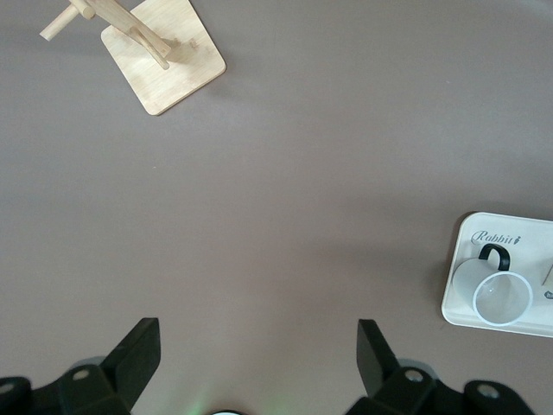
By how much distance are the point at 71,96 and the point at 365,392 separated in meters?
0.80

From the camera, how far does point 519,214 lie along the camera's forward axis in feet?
1.97

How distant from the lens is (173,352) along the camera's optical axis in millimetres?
677

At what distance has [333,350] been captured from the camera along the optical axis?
663mm

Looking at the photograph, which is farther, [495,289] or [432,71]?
[495,289]

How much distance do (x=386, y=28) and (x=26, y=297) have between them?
844 mm

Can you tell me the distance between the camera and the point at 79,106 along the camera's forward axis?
1.955ft

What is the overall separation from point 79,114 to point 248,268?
0.41m

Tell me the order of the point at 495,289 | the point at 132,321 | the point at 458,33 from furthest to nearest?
1. the point at 132,321
2. the point at 495,289
3. the point at 458,33

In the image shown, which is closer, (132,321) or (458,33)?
(458,33)

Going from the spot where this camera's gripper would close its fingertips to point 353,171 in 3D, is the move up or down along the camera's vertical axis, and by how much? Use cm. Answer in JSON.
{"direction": "up", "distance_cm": 13.3}

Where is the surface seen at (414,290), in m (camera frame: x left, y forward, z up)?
(-0.257, 0.635, -0.152)

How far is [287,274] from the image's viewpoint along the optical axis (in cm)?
63.7

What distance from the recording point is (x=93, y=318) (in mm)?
670

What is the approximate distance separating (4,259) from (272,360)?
0.56 m

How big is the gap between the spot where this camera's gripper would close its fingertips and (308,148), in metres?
0.47

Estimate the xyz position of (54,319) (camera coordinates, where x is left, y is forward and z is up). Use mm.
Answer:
(457, 673, -220)

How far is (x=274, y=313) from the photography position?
25.70 inches

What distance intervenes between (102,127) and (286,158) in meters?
0.34

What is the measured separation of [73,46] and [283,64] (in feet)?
1.21

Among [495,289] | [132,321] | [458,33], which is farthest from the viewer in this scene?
[132,321]

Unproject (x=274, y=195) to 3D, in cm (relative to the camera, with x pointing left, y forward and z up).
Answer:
(0.9, 61.1, 2.8)

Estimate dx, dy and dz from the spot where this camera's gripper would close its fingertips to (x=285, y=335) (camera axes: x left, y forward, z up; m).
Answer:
(-0.023, 0.497, -0.184)

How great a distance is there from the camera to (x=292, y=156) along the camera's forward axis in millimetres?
598

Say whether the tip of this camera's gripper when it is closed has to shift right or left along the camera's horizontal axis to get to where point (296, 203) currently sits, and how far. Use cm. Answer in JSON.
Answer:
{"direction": "right", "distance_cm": 4.2}

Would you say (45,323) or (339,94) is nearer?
(339,94)

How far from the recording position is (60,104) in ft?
1.96
